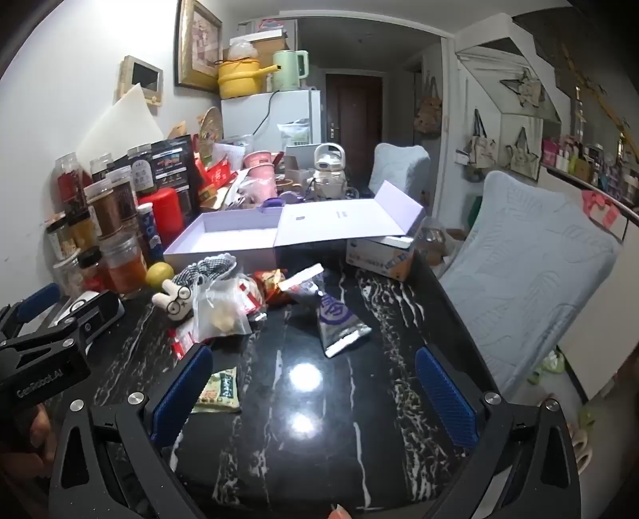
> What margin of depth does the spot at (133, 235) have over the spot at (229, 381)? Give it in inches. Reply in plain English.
The gap is 4.7 inches.
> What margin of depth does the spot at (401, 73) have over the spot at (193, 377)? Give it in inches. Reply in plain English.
The gap is 94.6 inches.
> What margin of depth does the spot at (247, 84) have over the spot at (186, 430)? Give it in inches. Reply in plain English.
The gap is 28.3 inches.
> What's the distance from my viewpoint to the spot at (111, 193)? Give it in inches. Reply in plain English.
Close to 12.3 inches.
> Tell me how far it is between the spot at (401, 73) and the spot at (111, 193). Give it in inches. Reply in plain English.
150.6 inches or so.
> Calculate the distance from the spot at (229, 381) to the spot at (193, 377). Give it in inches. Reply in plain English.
It comes to 7.1 inches.
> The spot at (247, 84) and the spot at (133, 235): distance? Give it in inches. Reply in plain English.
That's roughly 40.0 inches.
